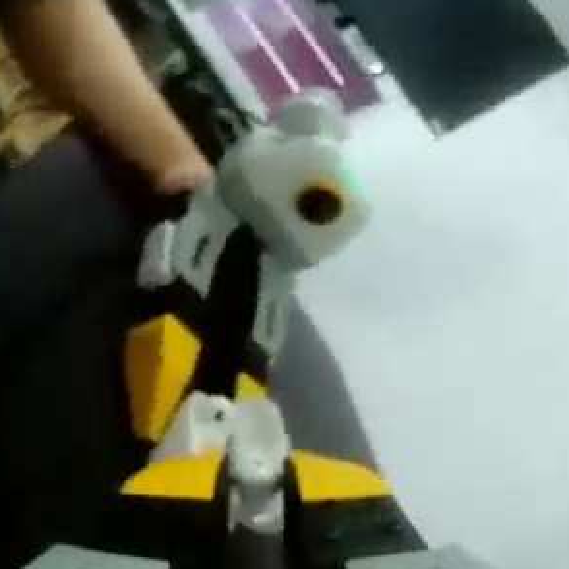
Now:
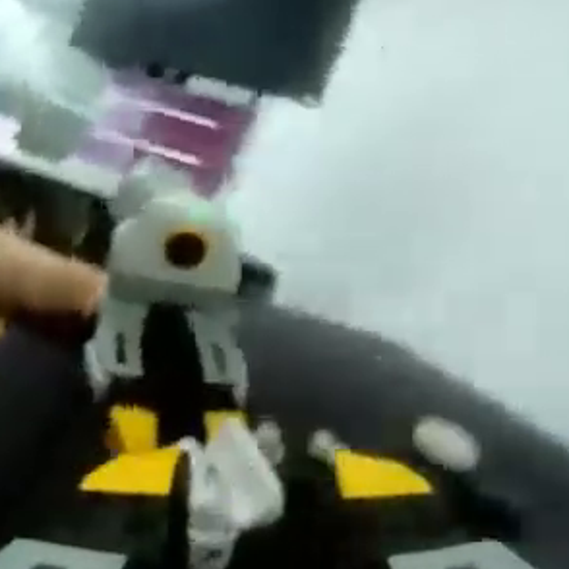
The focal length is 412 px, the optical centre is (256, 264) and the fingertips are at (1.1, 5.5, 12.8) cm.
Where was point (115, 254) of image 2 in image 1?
[245, 156]
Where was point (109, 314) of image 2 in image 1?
[202, 208]
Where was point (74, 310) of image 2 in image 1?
[145, 166]
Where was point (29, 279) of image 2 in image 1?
[113, 97]
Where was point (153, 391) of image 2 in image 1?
[205, 319]
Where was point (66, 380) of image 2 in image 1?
[110, 232]
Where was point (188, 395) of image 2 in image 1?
[232, 342]
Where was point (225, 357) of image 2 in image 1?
[274, 321]
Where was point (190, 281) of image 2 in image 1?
[295, 234]
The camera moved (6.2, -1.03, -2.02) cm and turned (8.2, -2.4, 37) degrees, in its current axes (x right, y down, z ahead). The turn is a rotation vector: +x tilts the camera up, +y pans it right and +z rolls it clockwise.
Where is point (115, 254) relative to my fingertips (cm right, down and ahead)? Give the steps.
In image 1: (245, 156)
Lens distortion: small
Without the rotation = (245, 156) rotated by (-8.2, 2.4, -37) degrees = (218, 236)
Disparity in x = 218 - 115 = 103 px
Pixels from centre = 218 - 256 = -38 px
Depth = (focal length * move right - pixels from centre * move ahead) / disparity = (412 * 6.2 - (-38) * (-2.02)) / 103 = (2554.4 - 76.76) / 103 = 2477.64 / 103 = 24.1 cm
Right of the camera ~ -8.6 cm
Down from the camera ~ -0.6 cm
Offset = (right, down, depth) - fingertips = (-8.6, -0.6, 24.1) - (1.1, 5.5, 12.8) = (-9.7, -6.1, 11.3) cm
Is that point where the fingertips would close? no
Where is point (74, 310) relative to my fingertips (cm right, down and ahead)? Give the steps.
In image 1: (145, 166)
Lens distortion: too large to triangulate
Depth ~ 30.2 cm
Right of the camera ~ -14.4 cm
Down from the camera ~ 3.7 cm
Offset = (right, down, depth) - fingertips = (-14.4, 3.7, 30.2) - (1.1, 5.5, 12.8) = (-15.5, -1.8, 17.4) cm
Is that point where the fingertips would close? no
